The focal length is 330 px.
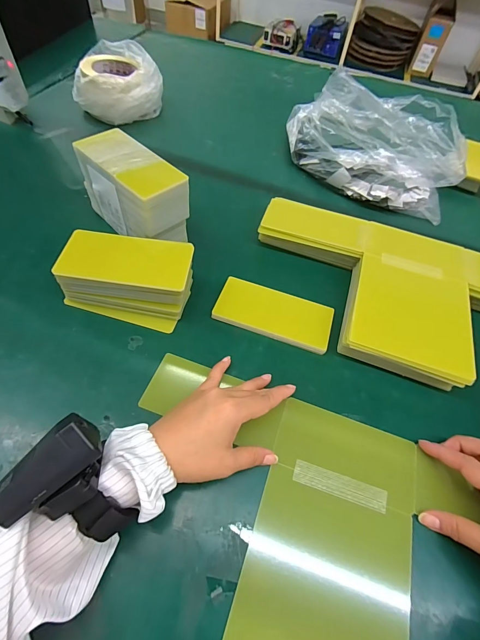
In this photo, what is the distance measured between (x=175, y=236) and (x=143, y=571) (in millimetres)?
372

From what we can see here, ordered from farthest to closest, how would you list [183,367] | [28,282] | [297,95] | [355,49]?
[355,49], [297,95], [28,282], [183,367]

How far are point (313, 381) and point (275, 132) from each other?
53.3cm

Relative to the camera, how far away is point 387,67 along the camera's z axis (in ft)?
7.172

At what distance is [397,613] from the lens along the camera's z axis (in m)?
0.259

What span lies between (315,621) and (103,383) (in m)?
0.278

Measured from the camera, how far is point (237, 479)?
0.300 metres

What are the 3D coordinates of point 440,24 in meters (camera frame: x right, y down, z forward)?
(1.155, -1.702, 1.874)

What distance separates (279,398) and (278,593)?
0.153m

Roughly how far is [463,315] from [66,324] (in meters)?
0.468

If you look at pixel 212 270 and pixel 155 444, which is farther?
pixel 212 270

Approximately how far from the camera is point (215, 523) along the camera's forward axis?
281 mm

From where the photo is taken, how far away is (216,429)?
271 millimetres

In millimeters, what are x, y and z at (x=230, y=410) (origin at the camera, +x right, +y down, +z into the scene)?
(-8, 78, 279)

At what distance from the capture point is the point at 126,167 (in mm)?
382

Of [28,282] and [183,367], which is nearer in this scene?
[183,367]

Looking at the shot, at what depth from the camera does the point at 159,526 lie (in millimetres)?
278

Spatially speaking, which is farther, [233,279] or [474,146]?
[474,146]

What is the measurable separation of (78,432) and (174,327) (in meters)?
0.185

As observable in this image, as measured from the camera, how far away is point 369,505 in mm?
299

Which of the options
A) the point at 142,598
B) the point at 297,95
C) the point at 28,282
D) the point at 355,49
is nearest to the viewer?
the point at 142,598

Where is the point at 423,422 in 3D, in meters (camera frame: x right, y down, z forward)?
(0.198, 0.110, 0.350)

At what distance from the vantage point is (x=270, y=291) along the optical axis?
1.364ft
